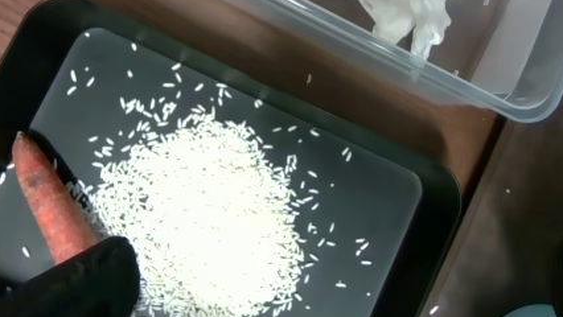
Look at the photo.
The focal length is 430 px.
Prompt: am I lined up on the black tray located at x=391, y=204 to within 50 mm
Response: no

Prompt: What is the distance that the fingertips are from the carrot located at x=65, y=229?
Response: 215 mm

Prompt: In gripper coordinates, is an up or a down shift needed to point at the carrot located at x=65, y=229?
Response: down

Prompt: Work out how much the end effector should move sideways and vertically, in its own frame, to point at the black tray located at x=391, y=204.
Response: right by 38 mm, down by 119 mm

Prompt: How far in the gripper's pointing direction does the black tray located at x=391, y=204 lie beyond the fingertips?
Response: 167 mm

